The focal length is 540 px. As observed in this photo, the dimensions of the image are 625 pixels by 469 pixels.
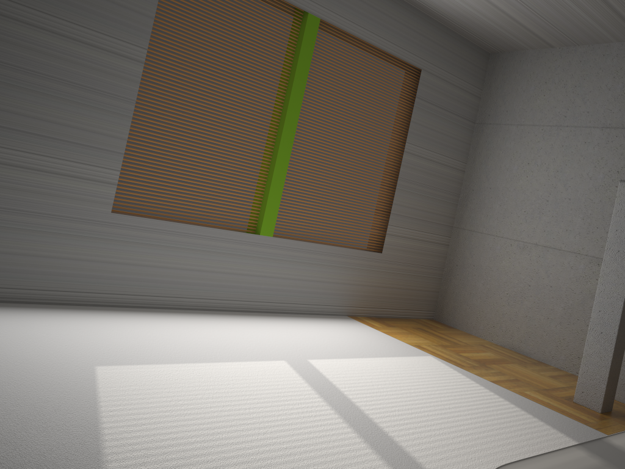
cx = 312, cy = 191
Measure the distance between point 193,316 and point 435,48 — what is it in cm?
363

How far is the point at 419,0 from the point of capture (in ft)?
17.1

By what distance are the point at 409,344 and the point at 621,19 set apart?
3.36 metres

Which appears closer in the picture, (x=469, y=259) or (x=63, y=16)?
(x=63, y=16)

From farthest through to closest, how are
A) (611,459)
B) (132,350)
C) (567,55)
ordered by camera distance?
(567,55)
(132,350)
(611,459)

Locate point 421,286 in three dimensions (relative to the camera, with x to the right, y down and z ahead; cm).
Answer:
(121, 106, 599)

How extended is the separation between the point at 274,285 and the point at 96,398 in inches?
95.9

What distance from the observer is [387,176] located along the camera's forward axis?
5.54 meters

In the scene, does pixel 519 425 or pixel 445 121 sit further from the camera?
pixel 445 121

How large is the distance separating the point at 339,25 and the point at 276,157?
1.33 meters

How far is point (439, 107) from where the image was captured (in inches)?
228

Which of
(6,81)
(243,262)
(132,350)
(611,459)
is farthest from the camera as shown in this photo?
(243,262)

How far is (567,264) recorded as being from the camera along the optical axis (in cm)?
515

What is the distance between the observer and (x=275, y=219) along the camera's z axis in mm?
4643

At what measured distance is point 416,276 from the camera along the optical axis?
592cm

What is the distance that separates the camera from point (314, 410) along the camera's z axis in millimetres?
2780

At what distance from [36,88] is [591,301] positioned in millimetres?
4843

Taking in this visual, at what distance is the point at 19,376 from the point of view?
7.95 feet

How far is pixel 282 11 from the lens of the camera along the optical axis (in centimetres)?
451

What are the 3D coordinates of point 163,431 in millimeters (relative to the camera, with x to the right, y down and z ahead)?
(-611, 983, 2209)

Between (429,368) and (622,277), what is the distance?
1539 millimetres

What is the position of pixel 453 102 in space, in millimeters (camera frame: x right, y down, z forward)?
(1547, -972, 5932)

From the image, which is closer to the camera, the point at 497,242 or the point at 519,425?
the point at 519,425
